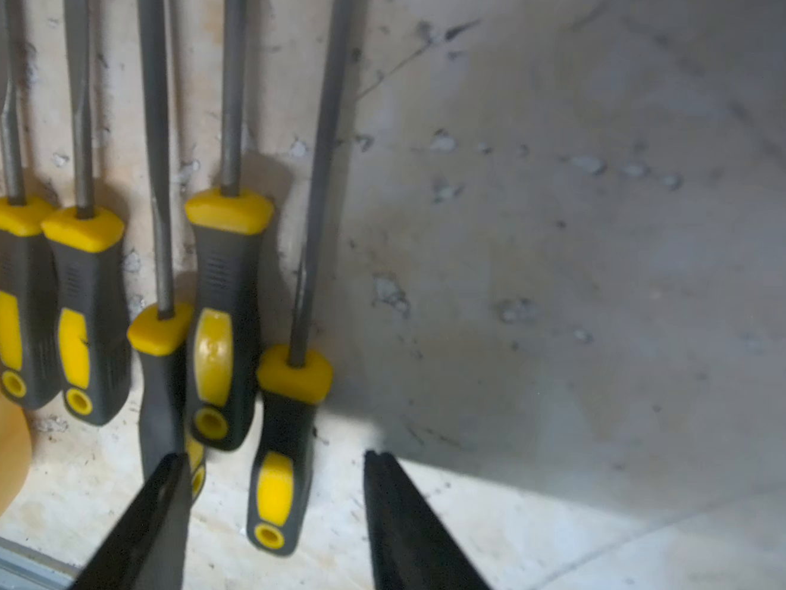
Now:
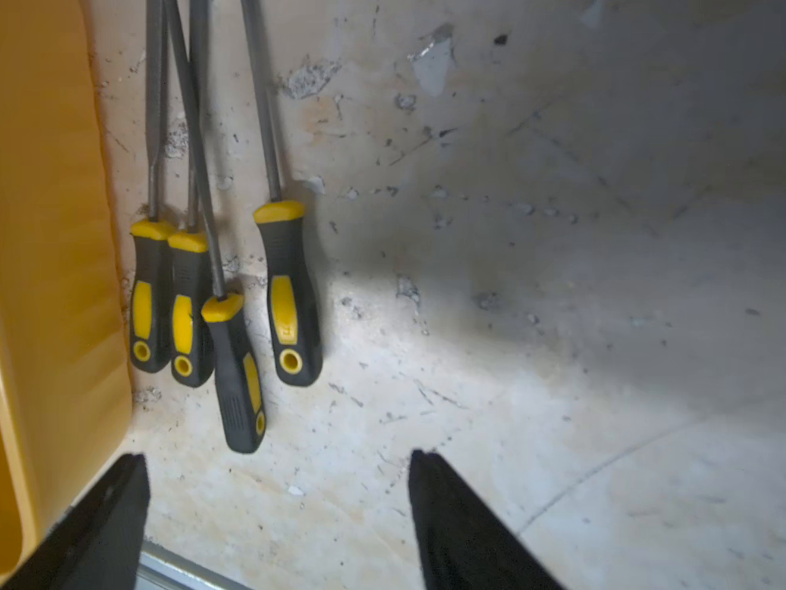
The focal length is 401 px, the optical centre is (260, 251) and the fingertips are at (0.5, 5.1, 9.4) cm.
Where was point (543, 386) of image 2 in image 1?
[588, 426]
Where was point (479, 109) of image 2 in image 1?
out of view
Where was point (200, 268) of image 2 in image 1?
[98, 273]
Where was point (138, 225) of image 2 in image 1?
out of view
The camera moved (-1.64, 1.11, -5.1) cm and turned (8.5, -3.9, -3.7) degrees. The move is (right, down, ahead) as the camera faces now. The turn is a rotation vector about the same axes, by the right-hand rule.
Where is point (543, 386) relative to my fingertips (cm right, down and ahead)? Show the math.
Same point in image 1: (588, 426)
Lens distortion: small
Corrected for the turn = (588, 426) rotated by (-8.5, 3.9, 3.7) degrees = (653, 543)
Disparity in y = 543 - 386 = 157 px
Pixels from centre = 543 - 251 = 292 px
Depth = (focal length × move down - pixels from centre × move ahead) / disparity = (401 × 1.11 - 292 × (-5.1)) / 157 = (445.11 - (-1489.2)) / 157 = 1934.31 / 157 = 12.3 cm
Right of the camera ≈ 8.7 cm
Down from the camera ≈ 3.9 cm
From the fingertips = (right, down, depth) - fingertips = (8.7, 3.9, 12.3) - (0.5, 5.1, 9.4) = (8.2, -1.2, 2.9) cm
Would closing now pinch that exact spot? no
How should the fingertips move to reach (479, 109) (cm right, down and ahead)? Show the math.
Same point in image 1: out of view, so can't triangulate
Depth by eye ≈ 11.2 cm
Right of the camera ≈ 6.1 cm
Down from the camera ≈ -3.7 cm
From the fingertips = (right, down, depth) - fingertips = (6.1, -3.7, 11.2) - (0.5, 5.1, 9.4) = (5.6, -8.8, 1.8) cm
Would closing now pinch that exact spot? no
